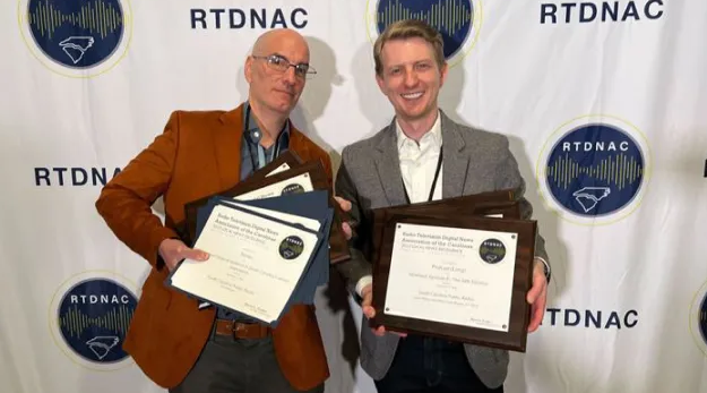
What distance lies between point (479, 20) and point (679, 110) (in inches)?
28.0

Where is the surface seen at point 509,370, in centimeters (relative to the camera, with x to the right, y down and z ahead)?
(56, 62, 192)

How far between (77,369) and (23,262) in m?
0.44

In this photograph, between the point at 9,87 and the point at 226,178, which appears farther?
the point at 9,87

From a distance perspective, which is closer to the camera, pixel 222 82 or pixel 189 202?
pixel 189 202

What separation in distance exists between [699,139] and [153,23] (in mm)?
1821

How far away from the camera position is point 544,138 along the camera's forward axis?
1.80 meters

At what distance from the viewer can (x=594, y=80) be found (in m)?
1.76

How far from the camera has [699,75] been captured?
1756 mm

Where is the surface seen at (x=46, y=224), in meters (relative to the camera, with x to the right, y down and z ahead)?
(-1.07, 0.10, 1.84)

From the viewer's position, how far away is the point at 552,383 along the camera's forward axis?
1936mm

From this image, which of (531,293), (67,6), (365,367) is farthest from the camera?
(67,6)

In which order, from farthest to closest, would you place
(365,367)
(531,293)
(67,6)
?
(67,6)
(365,367)
(531,293)

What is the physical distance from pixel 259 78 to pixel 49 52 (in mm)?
867

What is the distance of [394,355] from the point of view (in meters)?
1.39

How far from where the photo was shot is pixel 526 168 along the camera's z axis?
1.81 m

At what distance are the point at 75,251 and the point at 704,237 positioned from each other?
85.0 inches

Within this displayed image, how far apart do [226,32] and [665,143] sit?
1.48m

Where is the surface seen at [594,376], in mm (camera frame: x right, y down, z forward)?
(853, 638, 1925)

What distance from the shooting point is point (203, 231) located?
1.24 metres

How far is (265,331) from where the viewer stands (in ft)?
4.58

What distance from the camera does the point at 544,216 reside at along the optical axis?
6.02ft

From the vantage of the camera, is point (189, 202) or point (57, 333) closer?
point (189, 202)
